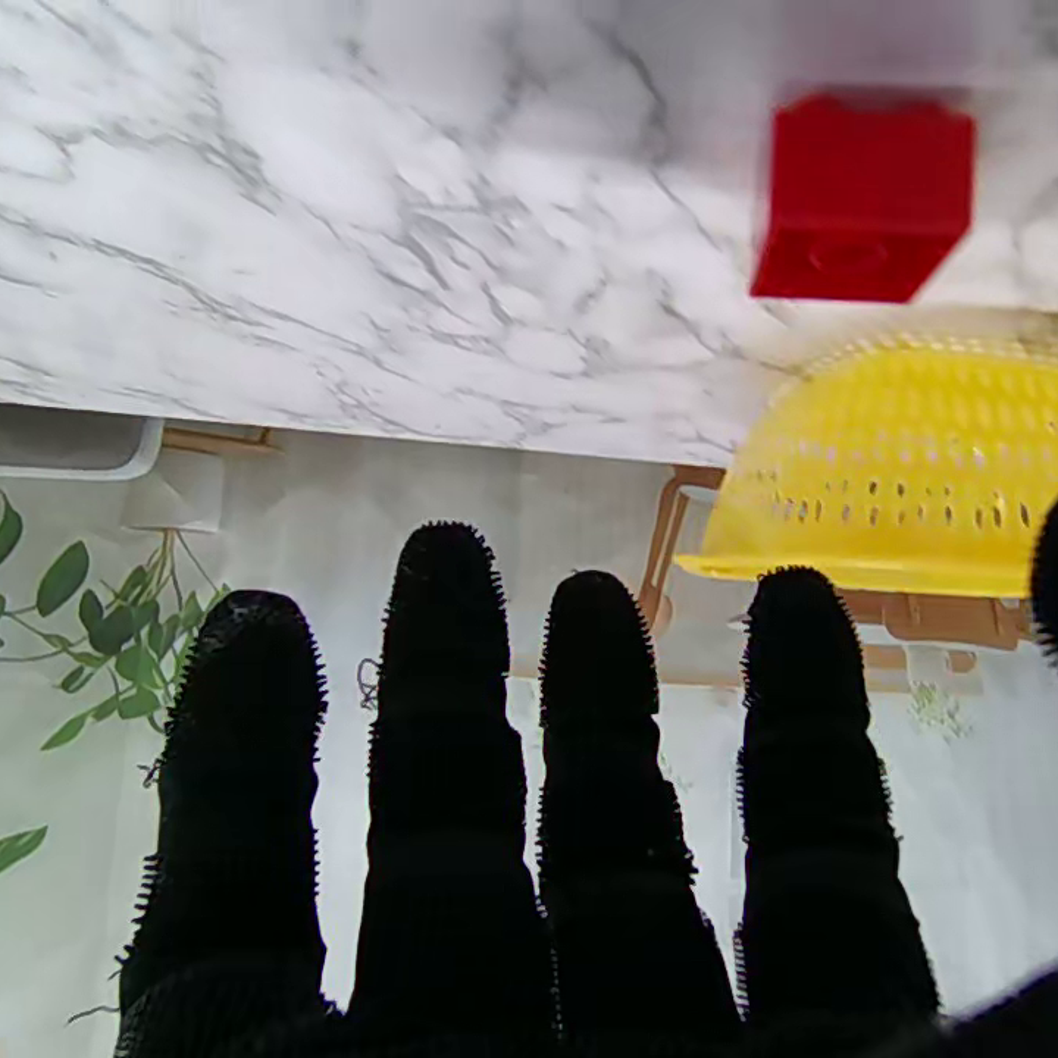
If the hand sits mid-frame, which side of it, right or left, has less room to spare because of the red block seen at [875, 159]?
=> right
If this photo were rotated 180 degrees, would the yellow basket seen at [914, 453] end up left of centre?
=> yes
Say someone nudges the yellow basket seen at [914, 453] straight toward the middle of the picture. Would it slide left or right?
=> left
